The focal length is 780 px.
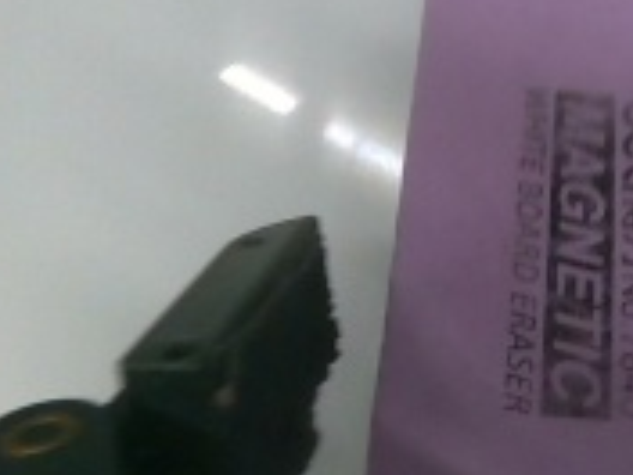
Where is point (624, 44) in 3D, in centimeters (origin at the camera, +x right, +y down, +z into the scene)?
(4.8, -3.1, 11.7)

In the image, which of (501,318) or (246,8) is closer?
(501,318)

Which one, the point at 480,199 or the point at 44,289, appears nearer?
the point at 480,199

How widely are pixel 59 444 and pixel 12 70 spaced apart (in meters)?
0.117

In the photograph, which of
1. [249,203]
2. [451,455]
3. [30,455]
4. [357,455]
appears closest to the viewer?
[30,455]

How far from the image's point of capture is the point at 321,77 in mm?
153

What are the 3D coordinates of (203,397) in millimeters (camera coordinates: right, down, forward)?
(-9, 14, 70)

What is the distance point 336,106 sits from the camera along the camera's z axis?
0.493 feet

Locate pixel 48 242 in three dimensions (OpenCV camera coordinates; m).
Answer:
(-0.046, 0.001, 0.151)

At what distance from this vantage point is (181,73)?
0.160m

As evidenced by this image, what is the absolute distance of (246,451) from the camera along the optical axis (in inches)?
2.92

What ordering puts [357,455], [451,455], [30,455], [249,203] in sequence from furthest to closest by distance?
[249,203] → [357,455] → [451,455] → [30,455]

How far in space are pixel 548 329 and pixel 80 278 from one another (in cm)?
8.4

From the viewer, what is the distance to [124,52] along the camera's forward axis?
164 millimetres

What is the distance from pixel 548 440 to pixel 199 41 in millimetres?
105

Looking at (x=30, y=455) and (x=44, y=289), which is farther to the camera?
(x=44, y=289)

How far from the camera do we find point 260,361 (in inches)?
3.09

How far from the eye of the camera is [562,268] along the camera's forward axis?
10.6cm

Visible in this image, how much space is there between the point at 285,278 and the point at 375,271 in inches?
1.97

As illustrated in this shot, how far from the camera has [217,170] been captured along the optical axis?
150 millimetres

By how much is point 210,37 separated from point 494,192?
0.075 metres

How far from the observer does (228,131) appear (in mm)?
153
